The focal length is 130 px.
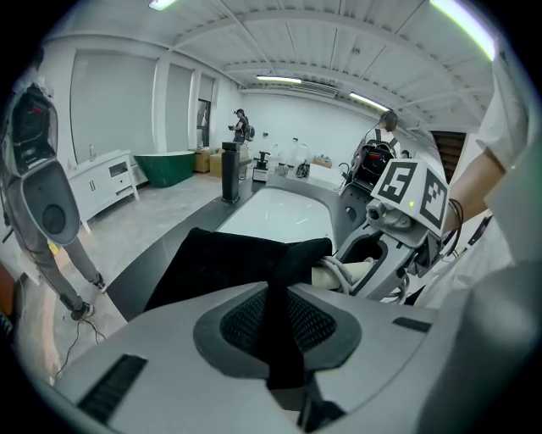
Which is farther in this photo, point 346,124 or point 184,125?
point 346,124

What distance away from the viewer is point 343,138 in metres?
3.55

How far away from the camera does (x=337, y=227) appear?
39.5 centimetres

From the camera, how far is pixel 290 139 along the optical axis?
4.09 metres

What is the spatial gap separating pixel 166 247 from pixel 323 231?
1.355 ft

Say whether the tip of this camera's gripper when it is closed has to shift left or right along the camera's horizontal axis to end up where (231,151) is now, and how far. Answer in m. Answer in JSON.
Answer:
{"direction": "left", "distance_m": 0.122}

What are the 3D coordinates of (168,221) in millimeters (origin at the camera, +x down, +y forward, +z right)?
(22, 1305, -1284)

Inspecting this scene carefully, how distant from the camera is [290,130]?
390.4cm

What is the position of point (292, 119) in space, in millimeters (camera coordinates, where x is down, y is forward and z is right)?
(-3412, 3693, 655)

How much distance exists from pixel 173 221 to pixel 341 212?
1718 mm

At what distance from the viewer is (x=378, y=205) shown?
14.1 cm

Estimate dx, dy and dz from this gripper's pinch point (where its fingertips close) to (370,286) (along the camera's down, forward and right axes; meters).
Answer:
(0.021, 0.003, 0.100)

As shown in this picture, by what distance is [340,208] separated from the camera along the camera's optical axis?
52.8 cm

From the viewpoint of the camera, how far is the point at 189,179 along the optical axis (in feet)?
7.63

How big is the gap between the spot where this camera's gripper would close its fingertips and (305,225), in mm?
309

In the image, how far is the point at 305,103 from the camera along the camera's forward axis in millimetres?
3286

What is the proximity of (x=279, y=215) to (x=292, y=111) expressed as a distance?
15.835 ft

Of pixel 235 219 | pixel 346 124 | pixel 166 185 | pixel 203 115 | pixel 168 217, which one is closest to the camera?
pixel 235 219

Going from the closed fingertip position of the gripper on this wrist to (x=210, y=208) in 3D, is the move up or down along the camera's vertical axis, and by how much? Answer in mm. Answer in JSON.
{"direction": "up", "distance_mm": 88}

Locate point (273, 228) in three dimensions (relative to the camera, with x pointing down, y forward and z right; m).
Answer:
(0.025, 0.366, 0.002)

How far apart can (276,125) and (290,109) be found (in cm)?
70.5

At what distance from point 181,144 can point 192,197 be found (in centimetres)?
187.9

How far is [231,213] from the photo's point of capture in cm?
36.2

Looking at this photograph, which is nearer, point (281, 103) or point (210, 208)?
point (210, 208)

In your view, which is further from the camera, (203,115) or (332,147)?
(332,147)

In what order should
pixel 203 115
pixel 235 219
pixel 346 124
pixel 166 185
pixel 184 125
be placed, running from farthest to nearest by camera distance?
pixel 346 124 > pixel 203 115 > pixel 184 125 > pixel 166 185 > pixel 235 219

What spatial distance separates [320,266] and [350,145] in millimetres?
4972
